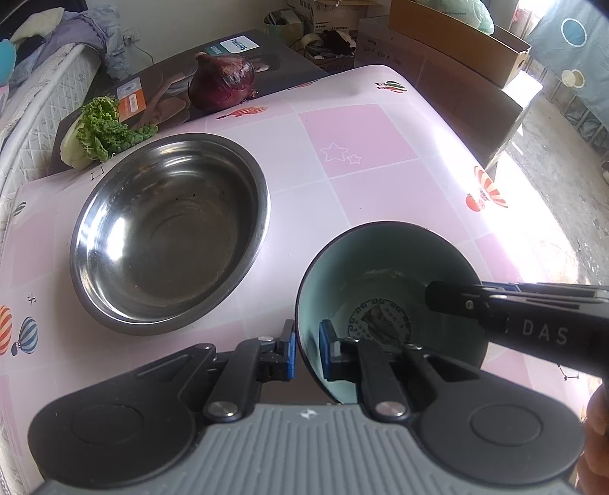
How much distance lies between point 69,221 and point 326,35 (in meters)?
1.346

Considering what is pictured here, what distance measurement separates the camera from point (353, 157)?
0.870 feet

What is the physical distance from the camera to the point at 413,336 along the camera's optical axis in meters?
0.173

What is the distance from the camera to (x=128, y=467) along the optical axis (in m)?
0.035

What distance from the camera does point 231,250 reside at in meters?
0.214

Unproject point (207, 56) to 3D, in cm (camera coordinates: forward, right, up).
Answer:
(30.9, -14.1, 29.0)

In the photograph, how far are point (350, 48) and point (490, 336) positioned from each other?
1.362m

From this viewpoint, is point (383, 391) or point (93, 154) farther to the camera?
point (93, 154)

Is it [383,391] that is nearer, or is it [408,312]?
[383,391]

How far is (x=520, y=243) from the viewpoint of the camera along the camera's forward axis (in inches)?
8.93

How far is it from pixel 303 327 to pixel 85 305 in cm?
15.9

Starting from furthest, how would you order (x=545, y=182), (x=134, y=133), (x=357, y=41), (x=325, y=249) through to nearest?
(x=545, y=182) → (x=357, y=41) → (x=134, y=133) → (x=325, y=249)

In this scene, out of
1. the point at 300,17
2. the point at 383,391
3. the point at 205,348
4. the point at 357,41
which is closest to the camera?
the point at 383,391

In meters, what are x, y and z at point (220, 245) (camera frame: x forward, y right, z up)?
(0.218, -0.069, 0.012)

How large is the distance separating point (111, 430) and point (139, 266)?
7.91 inches

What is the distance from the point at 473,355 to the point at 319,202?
0.566ft

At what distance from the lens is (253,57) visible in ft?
1.505

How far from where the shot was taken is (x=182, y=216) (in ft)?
0.758

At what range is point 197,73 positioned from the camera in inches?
12.55

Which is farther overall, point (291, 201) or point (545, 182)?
point (545, 182)

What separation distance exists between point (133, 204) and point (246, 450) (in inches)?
9.62

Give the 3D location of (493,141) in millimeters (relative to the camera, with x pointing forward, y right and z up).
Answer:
(616, 523, 333)

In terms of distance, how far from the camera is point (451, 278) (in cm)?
15.9
